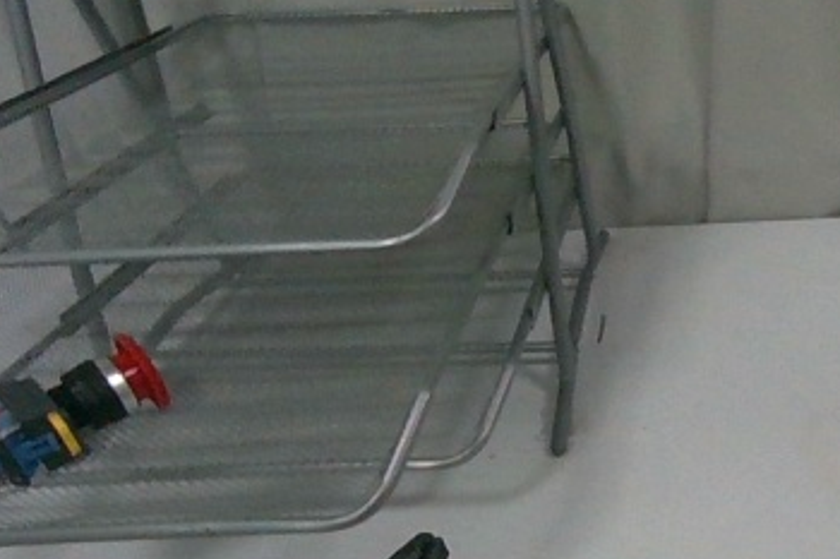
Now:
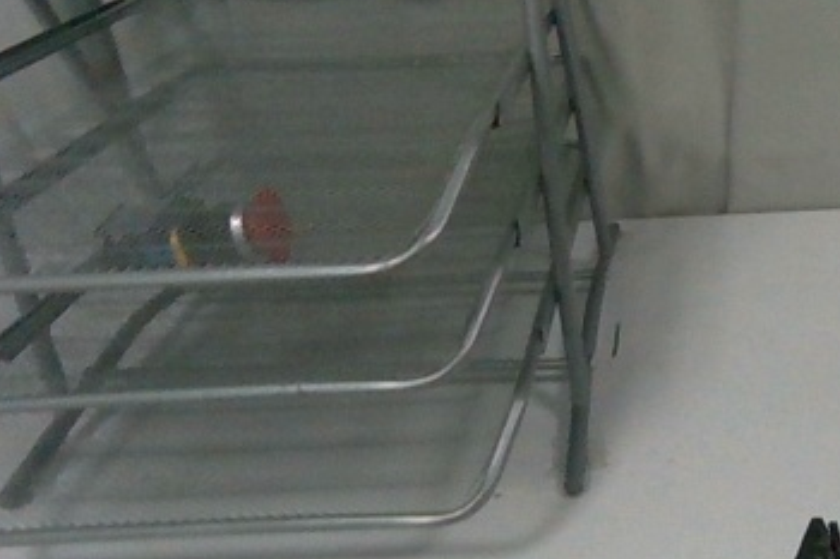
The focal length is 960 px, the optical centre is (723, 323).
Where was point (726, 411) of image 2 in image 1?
[696, 388]
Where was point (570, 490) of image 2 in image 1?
[555, 451]
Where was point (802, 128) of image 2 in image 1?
[773, 144]
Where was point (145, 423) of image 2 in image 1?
[181, 398]
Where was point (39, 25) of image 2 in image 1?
[100, 48]
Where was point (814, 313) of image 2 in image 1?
[780, 306]
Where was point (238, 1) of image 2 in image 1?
[269, 29]
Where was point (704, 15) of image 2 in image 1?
[683, 42]
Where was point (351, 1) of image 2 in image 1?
[369, 29]
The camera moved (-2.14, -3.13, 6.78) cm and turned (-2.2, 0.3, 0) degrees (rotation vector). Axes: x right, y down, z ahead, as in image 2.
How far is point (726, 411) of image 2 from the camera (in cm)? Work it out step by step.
Same point in image 1: (696, 388)
Lens distortion: small
With the camera's turn undone = (696, 388) rotated by (2.2, -0.3, 0) degrees = (691, 351)
Disparity in y = 351 − 411 = -60 px
Pixels from centre = 351 − 323 = 28 px
Depth = (focal length × move down − pixels from centre × move ahead) ÷ disparity = (960 × (-3.13) − 28 × 6.78) ÷ (-60) = (-3004.8 − 189.84) ÷ (-60) = -3194.64 ÷ (-60) = 53.2 cm
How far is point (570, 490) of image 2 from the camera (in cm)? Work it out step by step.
Same point in image 1: (555, 451)
Lens distortion: small
With the camera's turn undone = (555, 451) rotated by (2.2, -0.3, 0) degrees = (551, 414)
Disparity in y = 414 − 490 = -76 px
Pixels from centre = 414 − 323 = 91 px
Depth = (focal length × move down − pixels from centre × move ahead) ÷ disparity = (960 × (-3.13) − 91 × 6.78) ÷ (-76) = (-3004.8 − 616.98) ÷ (-76) = -3621.78 ÷ (-76) = 47.7 cm
